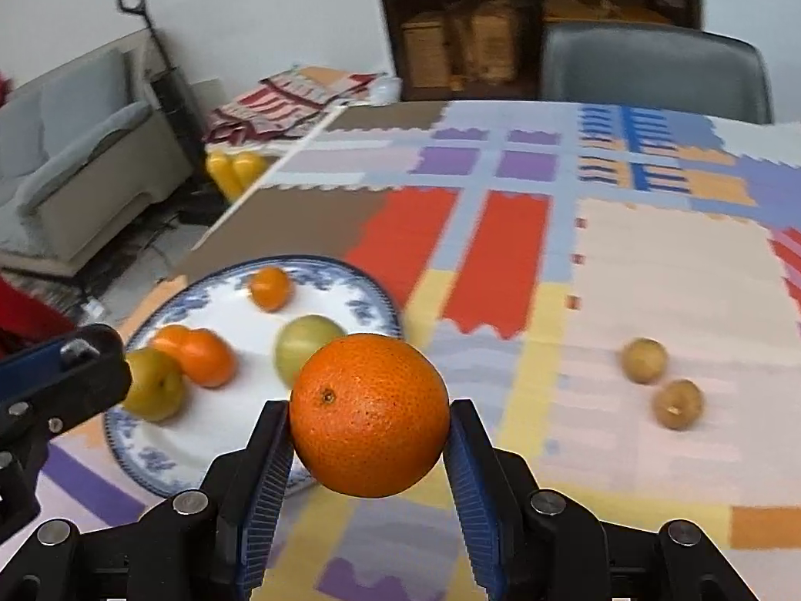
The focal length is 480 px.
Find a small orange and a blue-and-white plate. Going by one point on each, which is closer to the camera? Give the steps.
Small orange: pixel (370, 407), depth ~ 10.0 cm
Blue-and-white plate: pixel (169, 455), depth ~ 26.2 cm
Comparison: 10.0 < 26.2
Closer to the camera: small orange
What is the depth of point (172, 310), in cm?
36.7
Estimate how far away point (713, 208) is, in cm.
35.3
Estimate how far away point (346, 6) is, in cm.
144.9
